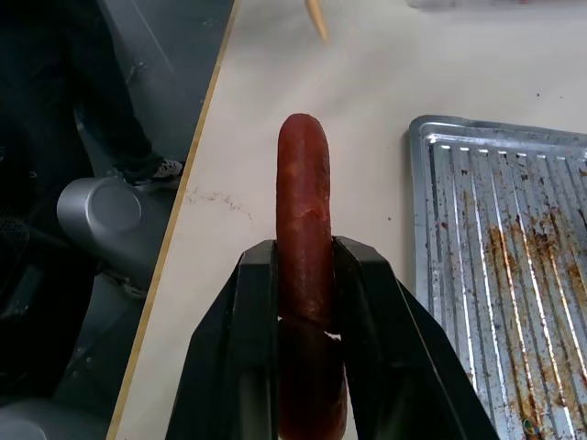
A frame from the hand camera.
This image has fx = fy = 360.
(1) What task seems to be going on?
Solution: Picking up a sausage
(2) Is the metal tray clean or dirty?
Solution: Dirty, with brown stains
(3) depth from camera for the spot at pixel x=543, y=266
I need it in cm. Round it.
Solution: 20
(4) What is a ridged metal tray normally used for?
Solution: Cooking or holding food
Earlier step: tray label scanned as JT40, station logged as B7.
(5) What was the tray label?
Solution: The tray label was scanned as JT40.
(6) How much distance separates the camera from the sausage at pixel x=303, y=210, in cm? Round it.
Solution: 9
